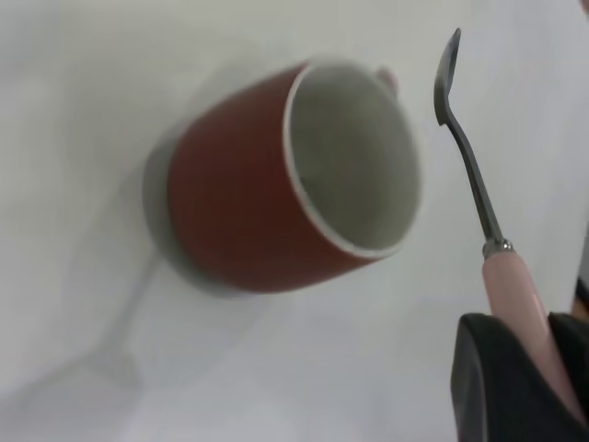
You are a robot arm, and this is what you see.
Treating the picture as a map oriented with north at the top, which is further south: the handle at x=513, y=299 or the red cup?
the handle

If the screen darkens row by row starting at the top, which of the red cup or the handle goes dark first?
the red cup

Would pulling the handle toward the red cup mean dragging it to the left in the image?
yes

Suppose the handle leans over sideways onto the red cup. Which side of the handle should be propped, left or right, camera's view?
left

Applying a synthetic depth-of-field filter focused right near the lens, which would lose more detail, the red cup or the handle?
the red cup

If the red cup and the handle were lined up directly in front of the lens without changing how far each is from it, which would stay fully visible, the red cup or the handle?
the handle

